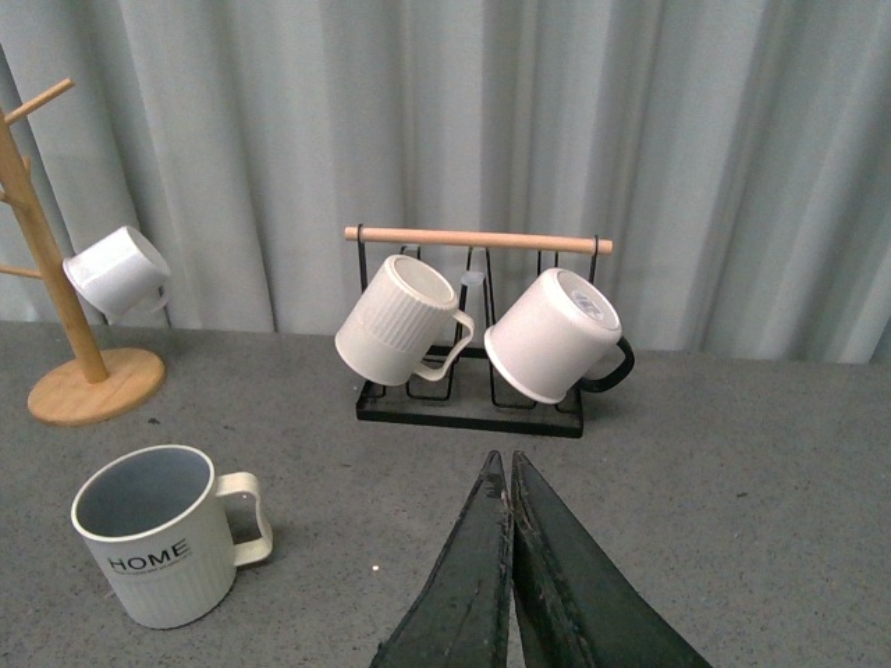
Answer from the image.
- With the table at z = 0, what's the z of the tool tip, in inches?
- around 11.0 inches
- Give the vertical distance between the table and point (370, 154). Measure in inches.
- around 8.9 inches
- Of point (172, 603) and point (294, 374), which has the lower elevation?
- point (294, 374)
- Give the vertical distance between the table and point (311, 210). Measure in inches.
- around 6.4 inches
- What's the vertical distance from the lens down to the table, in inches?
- around 13.8 inches
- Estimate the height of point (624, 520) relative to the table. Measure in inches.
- around 0.0 inches
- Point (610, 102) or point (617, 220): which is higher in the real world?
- point (610, 102)
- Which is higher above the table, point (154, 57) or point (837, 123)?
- point (154, 57)
